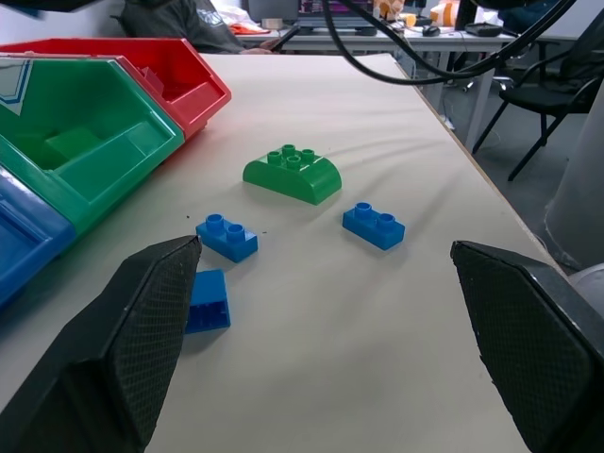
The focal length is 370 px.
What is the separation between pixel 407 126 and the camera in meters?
0.369

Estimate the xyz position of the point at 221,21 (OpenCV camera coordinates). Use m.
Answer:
(-0.240, -0.622, 1.104)

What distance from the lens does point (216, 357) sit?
0.142 meters

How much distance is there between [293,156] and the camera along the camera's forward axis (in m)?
0.257

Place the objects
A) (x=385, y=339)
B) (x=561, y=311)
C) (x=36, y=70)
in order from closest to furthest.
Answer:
1. (x=561, y=311)
2. (x=385, y=339)
3. (x=36, y=70)

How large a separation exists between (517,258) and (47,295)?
0.621 ft

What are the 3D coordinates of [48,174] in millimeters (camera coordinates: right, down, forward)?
(-115, -25, 168)

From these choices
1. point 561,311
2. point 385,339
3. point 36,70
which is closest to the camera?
point 561,311

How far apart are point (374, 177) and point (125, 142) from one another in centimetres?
16.9

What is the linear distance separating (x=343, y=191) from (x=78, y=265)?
6.54 inches

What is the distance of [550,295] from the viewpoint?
0.217 ft

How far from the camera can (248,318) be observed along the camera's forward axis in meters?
0.159

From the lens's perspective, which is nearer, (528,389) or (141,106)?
(528,389)

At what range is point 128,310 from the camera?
63 millimetres

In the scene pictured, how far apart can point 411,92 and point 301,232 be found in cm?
34.5

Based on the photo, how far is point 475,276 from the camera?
91 millimetres

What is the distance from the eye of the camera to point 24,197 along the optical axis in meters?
0.153

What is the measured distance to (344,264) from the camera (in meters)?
0.192

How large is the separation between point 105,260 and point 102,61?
14.1 cm

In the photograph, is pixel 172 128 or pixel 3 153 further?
pixel 172 128

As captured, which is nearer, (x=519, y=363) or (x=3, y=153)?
(x=519, y=363)

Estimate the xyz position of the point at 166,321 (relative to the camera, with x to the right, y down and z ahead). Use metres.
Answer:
(-0.027, 0.019, 0.075)

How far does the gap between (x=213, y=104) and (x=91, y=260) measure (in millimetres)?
188
